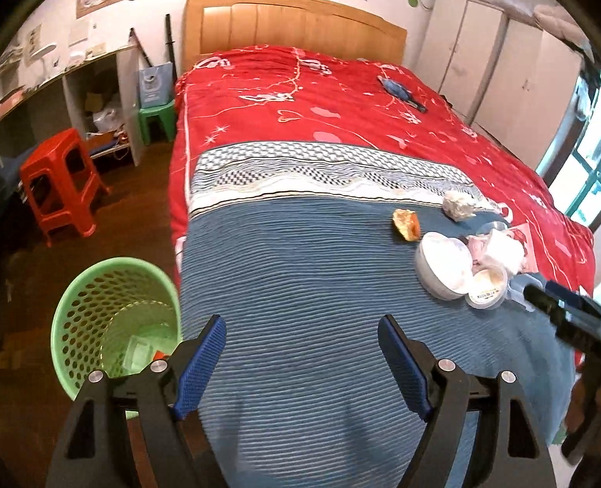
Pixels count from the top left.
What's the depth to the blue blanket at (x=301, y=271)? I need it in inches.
~9.6 inches.

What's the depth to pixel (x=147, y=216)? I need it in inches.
~36.3 inches.

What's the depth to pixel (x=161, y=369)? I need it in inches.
~2.5 inches.

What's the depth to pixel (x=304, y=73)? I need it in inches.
~41.0 inches.

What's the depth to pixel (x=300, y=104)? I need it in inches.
~24.4 inches.

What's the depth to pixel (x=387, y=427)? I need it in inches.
~5.6 inches.

